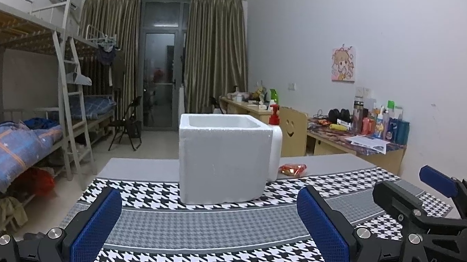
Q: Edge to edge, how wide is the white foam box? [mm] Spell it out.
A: one hundred seventy-six millimetres
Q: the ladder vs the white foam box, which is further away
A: the ladder
